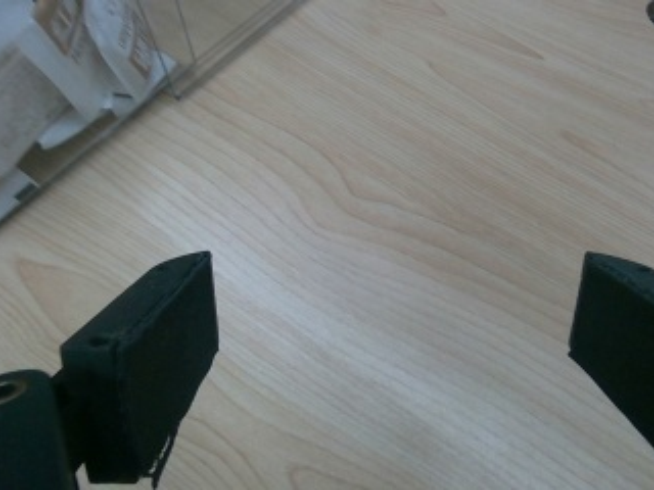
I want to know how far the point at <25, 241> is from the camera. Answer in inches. approx. 8.5 inches
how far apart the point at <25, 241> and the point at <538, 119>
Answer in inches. approx. 10.8 inches
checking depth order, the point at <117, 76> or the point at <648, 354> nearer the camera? the point at <648, 354>
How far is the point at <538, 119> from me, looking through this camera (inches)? approx. 9.8 inches
